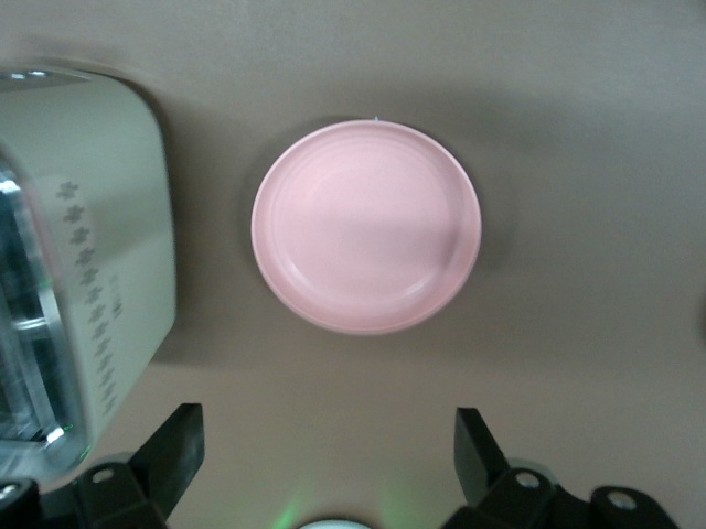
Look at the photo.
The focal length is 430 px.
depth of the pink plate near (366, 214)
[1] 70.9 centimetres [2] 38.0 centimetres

2

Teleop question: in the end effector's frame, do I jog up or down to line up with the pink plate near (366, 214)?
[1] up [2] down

1

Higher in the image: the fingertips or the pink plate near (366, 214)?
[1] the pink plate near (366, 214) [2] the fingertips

1

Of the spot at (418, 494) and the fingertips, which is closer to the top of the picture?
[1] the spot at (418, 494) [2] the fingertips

2

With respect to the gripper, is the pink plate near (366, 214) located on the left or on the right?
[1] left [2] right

2

